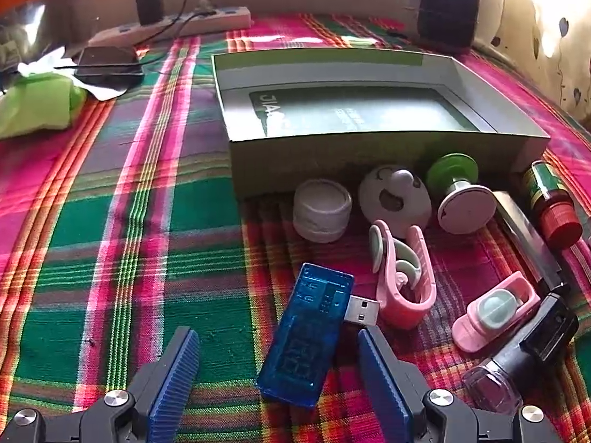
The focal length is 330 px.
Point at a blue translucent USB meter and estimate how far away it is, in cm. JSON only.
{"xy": [298, 358], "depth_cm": 10.6}
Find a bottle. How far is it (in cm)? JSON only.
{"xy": [551, 204], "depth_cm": 14.6}
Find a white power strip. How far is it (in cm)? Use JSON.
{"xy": [230, 17], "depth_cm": 40.0}
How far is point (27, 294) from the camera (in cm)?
13.4
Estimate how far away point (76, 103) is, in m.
0.23
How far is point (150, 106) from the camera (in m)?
0.25
